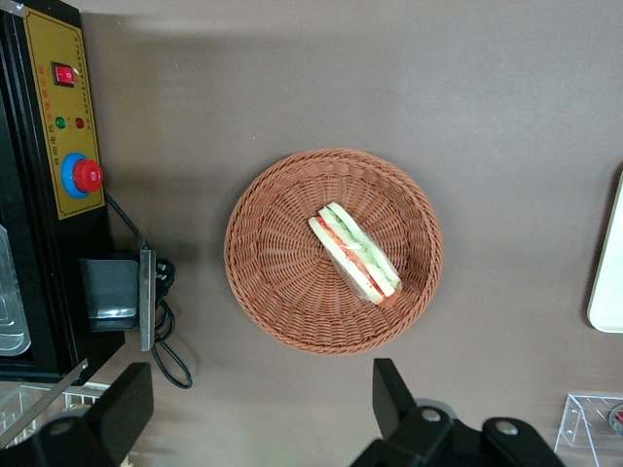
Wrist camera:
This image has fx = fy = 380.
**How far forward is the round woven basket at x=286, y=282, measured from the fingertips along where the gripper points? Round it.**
About 15 in.

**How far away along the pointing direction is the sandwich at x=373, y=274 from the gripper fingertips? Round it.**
About 11 in.

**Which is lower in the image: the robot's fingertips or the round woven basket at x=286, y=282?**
The robot's fingertips.

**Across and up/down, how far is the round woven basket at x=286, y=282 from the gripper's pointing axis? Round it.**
1 in left / 3 in down.

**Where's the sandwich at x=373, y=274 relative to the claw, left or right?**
Right.

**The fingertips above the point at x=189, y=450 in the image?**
Yes.

